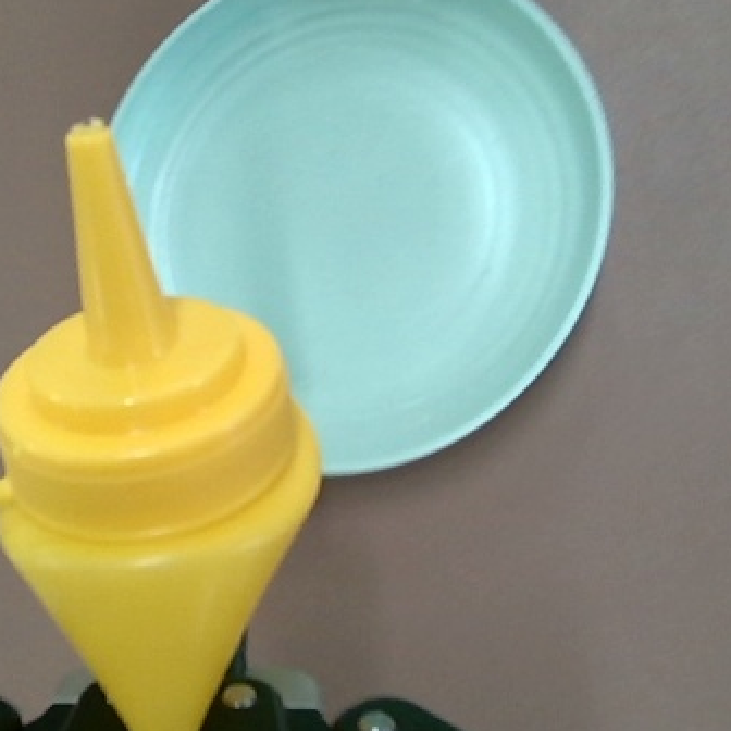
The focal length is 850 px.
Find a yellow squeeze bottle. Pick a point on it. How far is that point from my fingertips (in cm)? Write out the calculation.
Where the fingertips would meet: at (206, 636), depth ~ 16.4 cm
Yellow squeeze bottle: at (153, 434), depth ~ 9.8 cm
Ahead = object depth - fingertip depth = 9.8 - 16.4 = -6.6 cm
Right of the fingertips ~ -0.2 cm
Down from the fingertips ~ -4.8 cm
Straight-line distance = sqrt(ahead**2 + right**2 + down**2) = sqrt((-6.6)**2 + (-0.2)**2 + (-4.8)**2) = 8.2 cm
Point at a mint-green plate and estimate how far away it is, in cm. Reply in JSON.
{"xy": [366, 140], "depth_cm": 32.8}
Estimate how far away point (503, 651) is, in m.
0.29
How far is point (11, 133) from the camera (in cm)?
39.7
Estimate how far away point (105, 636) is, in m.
0.10
